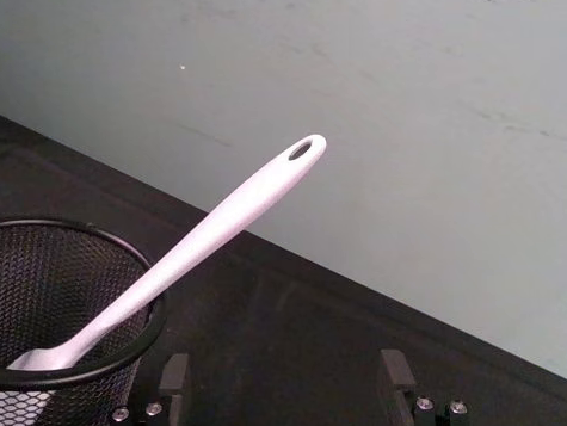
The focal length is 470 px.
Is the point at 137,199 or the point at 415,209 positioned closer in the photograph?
the point at 137,199

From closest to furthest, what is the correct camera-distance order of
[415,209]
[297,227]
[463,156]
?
[463,156] → [415,209] → [297,227]

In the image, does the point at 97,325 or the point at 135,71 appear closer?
the point at 97,325

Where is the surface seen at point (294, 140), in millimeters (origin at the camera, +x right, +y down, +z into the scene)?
(16, -112, 721)

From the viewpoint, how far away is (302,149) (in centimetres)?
18.2

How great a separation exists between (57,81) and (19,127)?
1.259ft

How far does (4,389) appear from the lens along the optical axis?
0.133 meters

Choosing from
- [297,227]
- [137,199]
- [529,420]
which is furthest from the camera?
[297,227]

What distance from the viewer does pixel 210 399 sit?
283 millimetres

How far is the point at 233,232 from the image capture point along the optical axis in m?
0.165

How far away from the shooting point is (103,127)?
793mm

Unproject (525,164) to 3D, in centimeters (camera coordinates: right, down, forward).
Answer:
(33.1, -6.8, 66.1)

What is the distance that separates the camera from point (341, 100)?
68.1 cm

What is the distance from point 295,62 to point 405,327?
42.6cm

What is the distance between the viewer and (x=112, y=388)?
161mm

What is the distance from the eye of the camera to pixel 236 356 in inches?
12.45

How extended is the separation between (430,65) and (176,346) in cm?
51.2

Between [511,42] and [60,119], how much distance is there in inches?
28.38

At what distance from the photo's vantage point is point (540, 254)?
2.326ft

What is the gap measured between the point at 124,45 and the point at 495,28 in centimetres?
53.8

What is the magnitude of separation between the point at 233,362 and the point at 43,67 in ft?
2.286

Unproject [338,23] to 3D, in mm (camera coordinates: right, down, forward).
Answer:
(75, -261, 640)
